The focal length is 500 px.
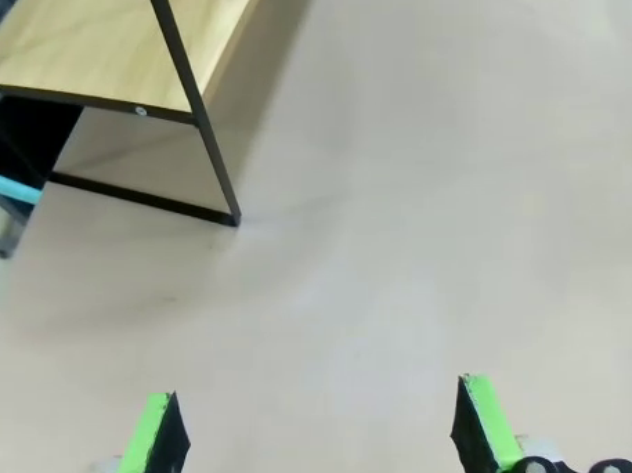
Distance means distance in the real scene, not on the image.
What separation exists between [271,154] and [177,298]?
152 mm

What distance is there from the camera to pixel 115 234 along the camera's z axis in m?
0.419

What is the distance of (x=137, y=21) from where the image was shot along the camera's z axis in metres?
0.300

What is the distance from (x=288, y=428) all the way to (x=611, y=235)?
334mm

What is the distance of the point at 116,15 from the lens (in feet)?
0.995

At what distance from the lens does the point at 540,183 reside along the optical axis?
433mm

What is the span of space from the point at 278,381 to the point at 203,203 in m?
0.165

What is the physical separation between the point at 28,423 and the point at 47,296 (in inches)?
4.50

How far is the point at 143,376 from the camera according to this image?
37.2 cm

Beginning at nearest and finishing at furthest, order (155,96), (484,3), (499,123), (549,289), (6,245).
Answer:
(155,96) → (549,289) → (499,123) → (484,3) → (6,245)

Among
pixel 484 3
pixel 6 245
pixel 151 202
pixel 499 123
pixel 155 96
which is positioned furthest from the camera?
pixel 6 245

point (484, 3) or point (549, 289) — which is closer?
point (549, 289)

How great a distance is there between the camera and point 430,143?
1.469ft

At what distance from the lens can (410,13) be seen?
512 millimetres

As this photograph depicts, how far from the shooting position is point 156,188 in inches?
17.13

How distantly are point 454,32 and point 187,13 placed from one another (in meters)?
0.317

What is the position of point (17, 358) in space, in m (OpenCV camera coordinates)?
(-0.260, 0.107, 0.376)

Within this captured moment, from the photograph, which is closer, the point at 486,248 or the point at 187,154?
the point at 486,248

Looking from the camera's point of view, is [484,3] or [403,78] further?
[484,3]

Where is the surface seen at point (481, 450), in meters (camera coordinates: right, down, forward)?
(0.040, 0.050, 0.107)

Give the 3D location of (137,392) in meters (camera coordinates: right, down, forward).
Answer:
(-0.140, 0.123, 0.368)

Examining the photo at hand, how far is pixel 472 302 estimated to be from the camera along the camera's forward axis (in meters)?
0.393

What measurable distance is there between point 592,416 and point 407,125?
0.306 metres
